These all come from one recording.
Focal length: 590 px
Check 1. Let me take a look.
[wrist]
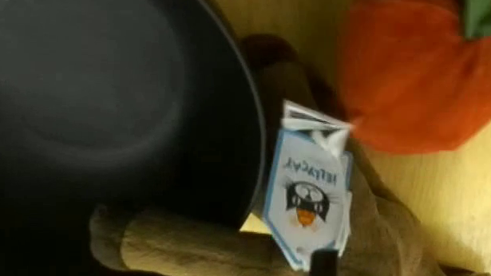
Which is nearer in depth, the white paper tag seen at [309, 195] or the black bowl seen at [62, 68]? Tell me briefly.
I'd say the white paper tag.
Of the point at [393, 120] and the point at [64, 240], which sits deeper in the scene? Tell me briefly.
The point at [64, 240] is further away.
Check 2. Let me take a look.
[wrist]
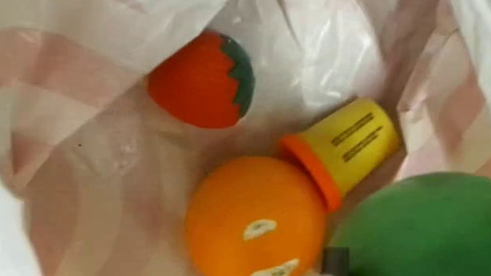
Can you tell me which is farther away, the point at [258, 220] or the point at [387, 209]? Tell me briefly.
The point at [258, 220] lies farther out.
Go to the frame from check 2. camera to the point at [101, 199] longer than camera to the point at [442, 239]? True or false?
True
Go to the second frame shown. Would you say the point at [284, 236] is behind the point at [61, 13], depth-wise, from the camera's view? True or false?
True
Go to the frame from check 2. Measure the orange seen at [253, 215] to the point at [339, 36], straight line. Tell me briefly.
Best guess: 11.5 centimeters.
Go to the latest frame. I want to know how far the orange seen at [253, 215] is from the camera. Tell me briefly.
The camera is 31.0 centimeters from the orange seen at [253, 215].
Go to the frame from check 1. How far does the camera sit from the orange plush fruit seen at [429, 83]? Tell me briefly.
20.9 centimeters.
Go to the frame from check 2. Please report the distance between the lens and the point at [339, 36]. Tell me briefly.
Somewhere near 33.8 centimeters.
